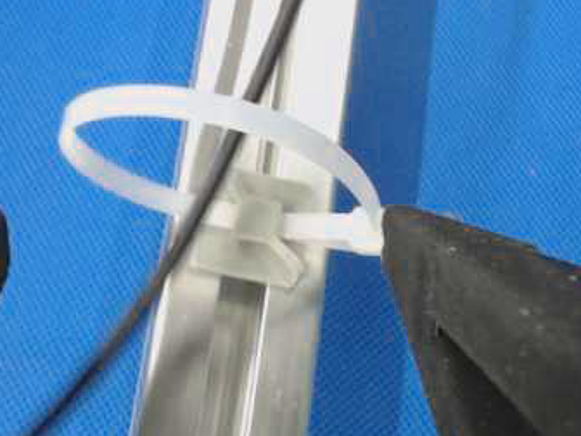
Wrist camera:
The distance from the camera to the spot at pixel (89, 4) exceeds that to the spot at pixel (256, 147) by 0.04 m.
The distance from the camera to the spot at pixel (517, 134) is 0.25 m.
The spot at pixel (163, 246) sits 0.21 m from the camera.
From where the picture was taken, the spot at pixel (80, 384) is about 0.21 m away.
Looking at the spot at pixel (510, 40) and the spot at pixel (229, 435), what sits nearer the lens is the spot at pixel (229, 435).
The real-world distance between the spot at pixel (510, 40) and the spot at pixel (229, 435) is approximately 0.12 m.
